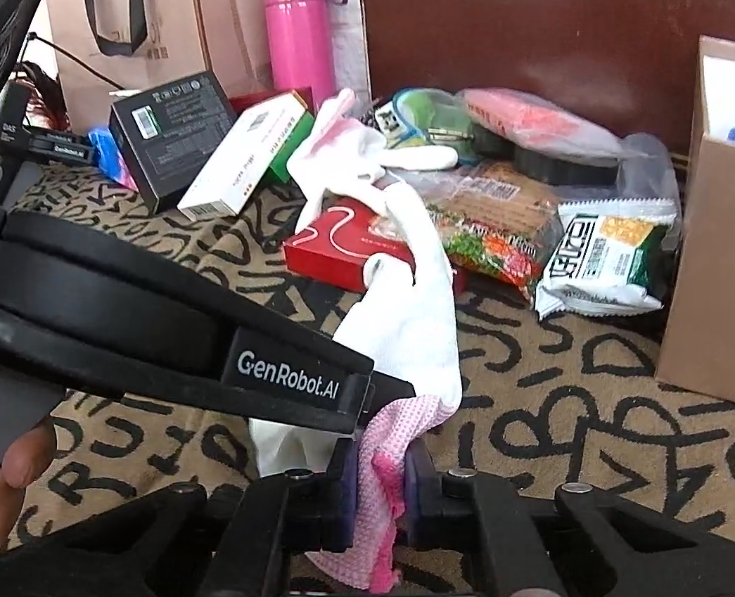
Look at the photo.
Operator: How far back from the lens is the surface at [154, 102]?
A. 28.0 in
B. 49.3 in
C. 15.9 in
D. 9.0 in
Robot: C
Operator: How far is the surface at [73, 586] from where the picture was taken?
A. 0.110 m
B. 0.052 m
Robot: B
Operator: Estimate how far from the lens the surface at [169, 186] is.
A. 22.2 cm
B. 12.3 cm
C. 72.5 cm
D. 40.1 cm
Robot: D
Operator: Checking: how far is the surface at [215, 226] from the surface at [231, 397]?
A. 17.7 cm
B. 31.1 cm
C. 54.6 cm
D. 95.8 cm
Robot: B
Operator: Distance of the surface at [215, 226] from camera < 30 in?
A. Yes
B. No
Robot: A
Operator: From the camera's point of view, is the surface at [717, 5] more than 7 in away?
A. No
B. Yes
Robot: B
